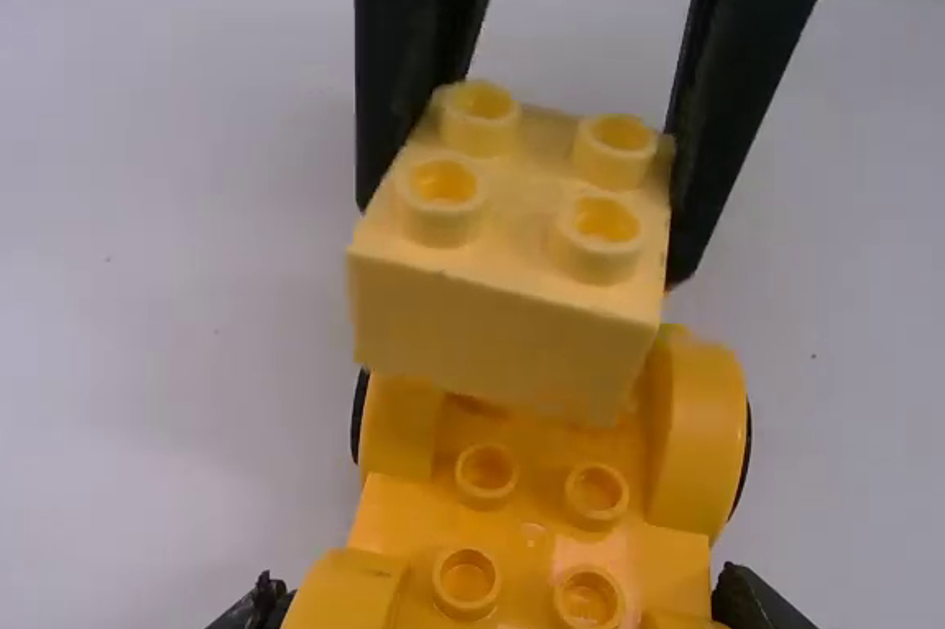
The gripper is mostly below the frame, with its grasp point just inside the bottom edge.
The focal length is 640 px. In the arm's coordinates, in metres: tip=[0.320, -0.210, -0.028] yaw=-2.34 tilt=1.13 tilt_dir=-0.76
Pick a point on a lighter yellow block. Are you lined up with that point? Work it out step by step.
Lighter yellow block: pixel (508, 253)
Spot straight below the gripper: (475, 615)
Gap right in the picture ~ 0.004 m
Gap up in the picture ~ 0.020 m
Picture right, in the arm's axes = (cos(yaw), sin(yaw)) = (cos(-2.34), sin(-2.34)) = (-0.696, -0.718)
Picture up, in the arm's axes = (-sin(yaw), cos(yaw)) = (0.718, -0.696)
Move = gap right * picture right + gap up * picture up = 0.004 * (-0.696, -0.718) + 0.020 * (0.718, -0.696) = (0.012, -0.017) m
Goal = tip + move = (0.320, -0.210) + (0.012, -0.017) = (0.332, -0.227) m
Distance to move = sqrt(0.012**2 + (-0.017)**2) = 0.021 m
Lined up (within 0.02 m)? 0.021 >= 0.02, so no
